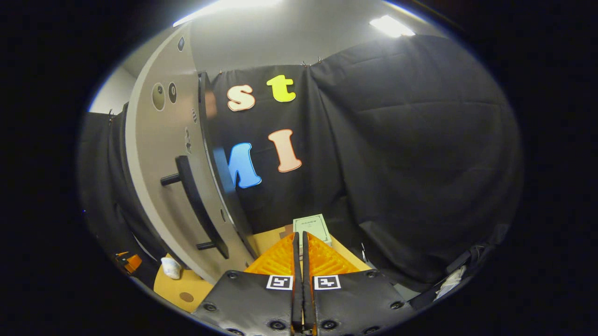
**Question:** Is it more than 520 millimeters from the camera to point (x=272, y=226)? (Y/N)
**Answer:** Y

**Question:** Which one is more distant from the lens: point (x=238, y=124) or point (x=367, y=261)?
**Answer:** point (x=367, y=261)

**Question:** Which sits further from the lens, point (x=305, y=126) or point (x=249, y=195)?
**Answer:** point (x=305, y=126)

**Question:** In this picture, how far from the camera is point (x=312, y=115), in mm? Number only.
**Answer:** 901

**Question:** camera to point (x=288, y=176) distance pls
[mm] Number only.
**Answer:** 868

